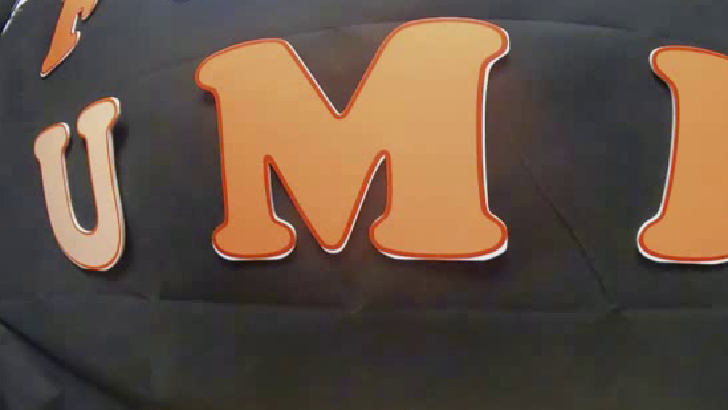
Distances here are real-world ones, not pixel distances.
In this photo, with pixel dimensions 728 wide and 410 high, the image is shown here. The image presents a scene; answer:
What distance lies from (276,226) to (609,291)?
1.317 feet

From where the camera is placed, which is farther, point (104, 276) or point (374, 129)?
point (104, 276)

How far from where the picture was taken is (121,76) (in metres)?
0.513

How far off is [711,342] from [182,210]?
0.739 m

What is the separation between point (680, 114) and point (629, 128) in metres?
0.069

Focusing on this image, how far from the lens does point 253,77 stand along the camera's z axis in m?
0.462

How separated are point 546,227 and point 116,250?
1.911ft

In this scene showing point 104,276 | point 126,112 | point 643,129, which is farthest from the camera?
point 104,276

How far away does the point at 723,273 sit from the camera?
0.388 m

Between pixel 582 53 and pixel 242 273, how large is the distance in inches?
19.34

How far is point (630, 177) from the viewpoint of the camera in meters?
0.397

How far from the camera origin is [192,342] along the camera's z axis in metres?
0.578

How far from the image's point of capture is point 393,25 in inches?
16.61

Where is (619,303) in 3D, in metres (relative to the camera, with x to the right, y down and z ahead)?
(0.305, 0.119, 0.432)

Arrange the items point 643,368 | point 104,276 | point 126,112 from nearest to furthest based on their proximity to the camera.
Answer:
point 643,368 < point 126,112 < point 104,276

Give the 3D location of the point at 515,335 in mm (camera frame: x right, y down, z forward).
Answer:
(184, 175, 472)

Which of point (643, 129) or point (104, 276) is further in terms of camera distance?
point (104, 276)

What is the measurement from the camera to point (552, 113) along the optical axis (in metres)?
0.404

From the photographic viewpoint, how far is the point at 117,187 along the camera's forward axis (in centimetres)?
53.5

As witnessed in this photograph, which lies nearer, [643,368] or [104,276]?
[643,368]

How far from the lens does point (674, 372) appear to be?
0.434 meters

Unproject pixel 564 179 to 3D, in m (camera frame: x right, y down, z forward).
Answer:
(0.206, -0.039, 0.416)

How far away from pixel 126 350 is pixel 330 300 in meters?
0.410
